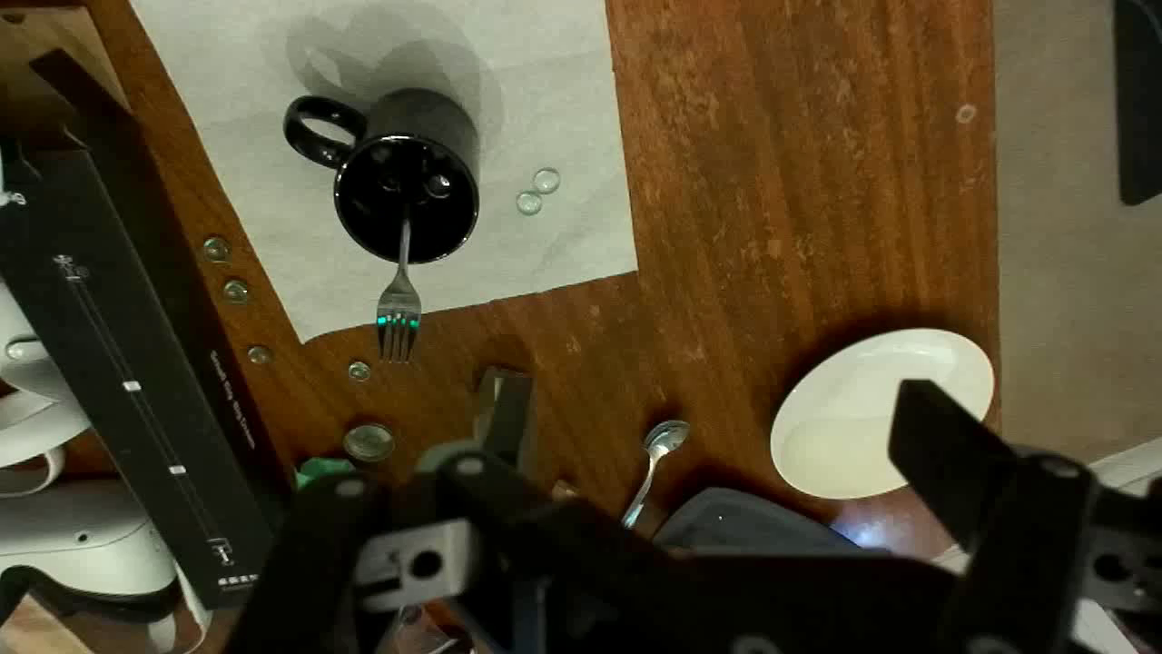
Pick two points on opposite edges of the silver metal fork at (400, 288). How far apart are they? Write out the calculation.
Real size ≈ 9.4 cm
Edges: (395, 360), (406, 212)
Apparent size = √((406 − 395)² + (360 − 212)²) = 148 px
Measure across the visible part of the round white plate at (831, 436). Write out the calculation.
Real size ≈ 21.5 cm
Edges: (791, 485), (963, 337)
Apparent size = √((963 − 791)² + (485 − 337)²) = 227 px
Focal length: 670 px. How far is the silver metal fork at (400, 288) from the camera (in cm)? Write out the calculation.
Distance = focal length × real size / apparent size = 670 × 9.4 / 148 = 42.6 cm
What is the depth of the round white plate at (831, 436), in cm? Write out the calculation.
Distance = focal length × real size / apparent size = 670 × 21.5 / 227 = 63.5 cm
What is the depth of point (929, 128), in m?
0.505
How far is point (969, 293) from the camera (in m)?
0.603
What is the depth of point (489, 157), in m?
0.474
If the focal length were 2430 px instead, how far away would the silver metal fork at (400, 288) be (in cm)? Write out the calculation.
Distance = focal length × real size / apparent size = 2430 × 9.4 / 148 = 154.3 cm
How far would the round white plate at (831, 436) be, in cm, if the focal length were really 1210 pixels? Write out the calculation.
Distance = focal length × real size / apparent size = 1210 × 21.5 / 227 = 114.6 cm
